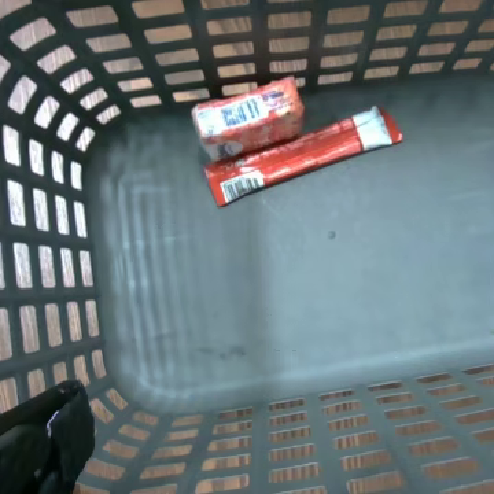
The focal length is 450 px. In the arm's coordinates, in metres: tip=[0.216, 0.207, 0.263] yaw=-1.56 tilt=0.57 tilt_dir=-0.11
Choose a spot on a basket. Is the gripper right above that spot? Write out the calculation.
Basket: pixel (302, 334)
Where the gripper would land: (282, 328)
Offset right in the picture ~ 0.016 m
Offset up in the picture ~ -0.005 m
Picture right, in the arm's axes = (cos(yaw), sin(yaw)) = (cos(-1.56), sin(-1.56)) = (0.011, -1.000)
Picture up, in the arm's axes = (-sin(yaw), cos(yaw)) = (1.000, 0.011)
Move = offset right * picture right + offset up * picture up = 0.016 * (0.011, -1.000) + (-0.005) * (1.000, 0.011) = (-0.005, -0.016) m
New position = tip + move = (0.216, 0.207) + (-0.005, -0.016) = (0.211, 0.191) m
Distance to move = sqrt((-0.005)**2 + (-0.016)**2) = 0.017 m
Lined up (within 0.02 m)? 0.017 < 0.02, so yes
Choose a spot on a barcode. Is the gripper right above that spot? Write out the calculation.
Barcode: pixel (242, 184)
Where the gripper would land: (282, 328)
Offset right in the picture ~ -0.032 m
Offset up in the picture ~ 0.108 m
Picture right, in the arm's axes = (cos(yaw), sin(yaw)) = (cos(-1.56), sin(-1.56)) = (0.011, -1.000)
Picture up, in the arm's axes = (-sin(yaw), cos(yaw)) = (1.000, 0.011)
Move = offset right * picture right + offset up * picture up = -0.032 * (0.011, -1.000) + 0.108 * (1.000, 0.011) = (0.108, 0.033) m
New position = tip + move = (0.216, 0.207) + (0.108, 0.033) = (0.324, 0.240) m
Distance to move = sqrt(0.108**2 + 0.033**2) = 0.113 m
Lined up (within 0.02 m)? 0.113 >= 0.02, so no
